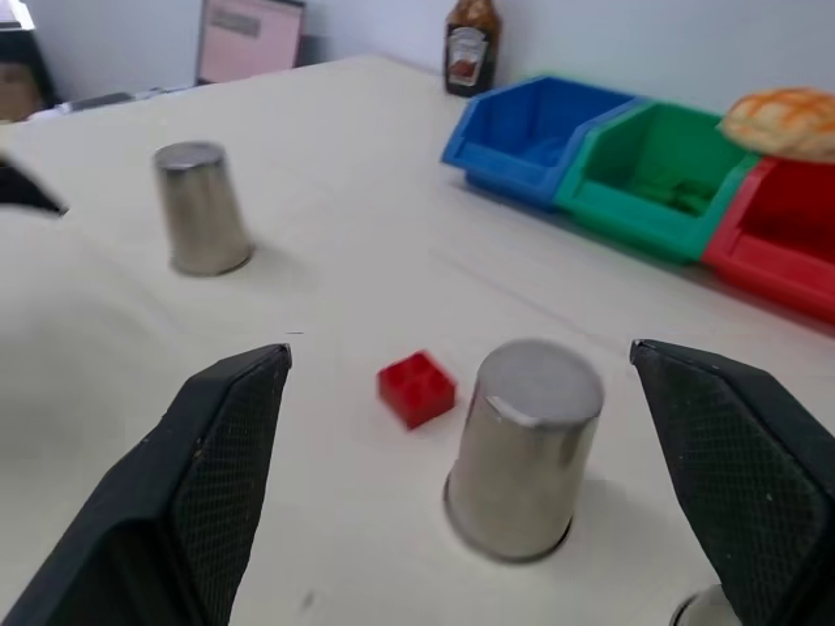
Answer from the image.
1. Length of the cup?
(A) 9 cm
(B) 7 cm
(A) 9 cm
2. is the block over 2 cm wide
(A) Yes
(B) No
(A) Yes
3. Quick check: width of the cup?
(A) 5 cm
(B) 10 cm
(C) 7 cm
(A) 5 cm
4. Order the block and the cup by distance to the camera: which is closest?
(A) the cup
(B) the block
(A) the cup
